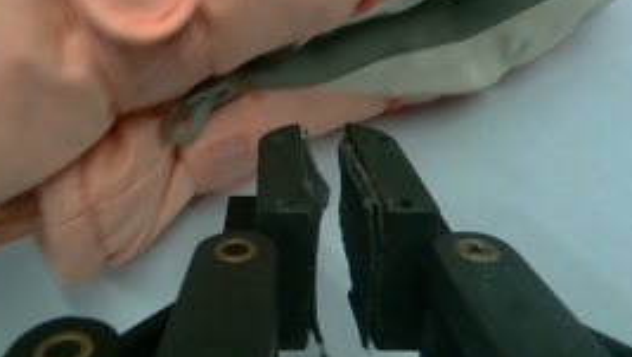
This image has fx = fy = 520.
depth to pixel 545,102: 6.5 inches
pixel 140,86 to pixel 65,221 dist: 1.5 inches
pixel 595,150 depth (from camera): 6.2 inches
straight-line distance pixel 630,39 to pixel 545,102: 1.5 inches
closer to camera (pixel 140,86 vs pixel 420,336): pixel 420,336
